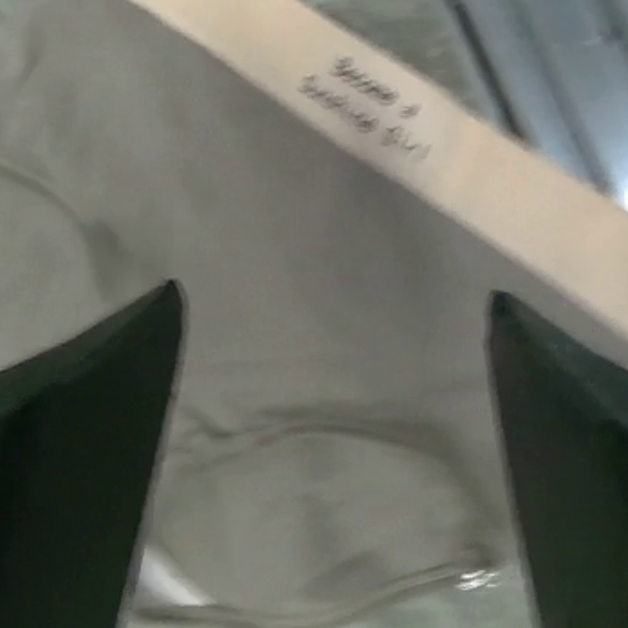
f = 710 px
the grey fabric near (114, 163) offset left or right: Left 9.5 centimeters
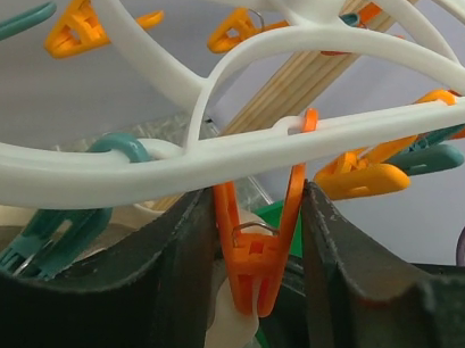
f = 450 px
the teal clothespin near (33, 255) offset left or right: Left 5.3 centimeters
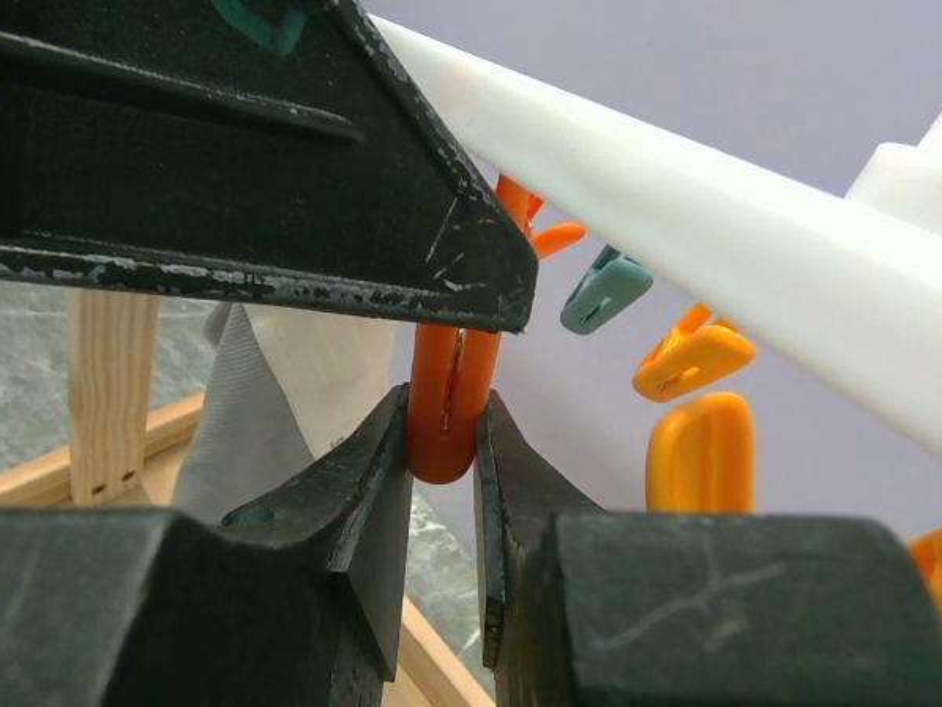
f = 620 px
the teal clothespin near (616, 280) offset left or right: Right 4.5 centimeters
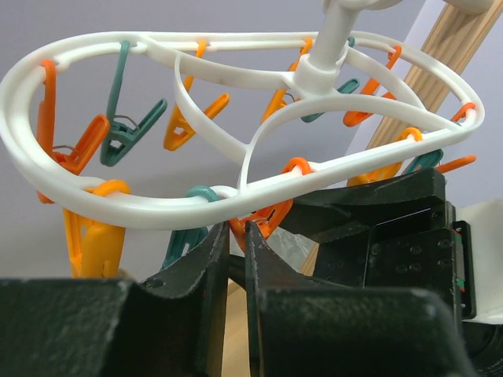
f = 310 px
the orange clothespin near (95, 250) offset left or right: Left 5.2 centimeters
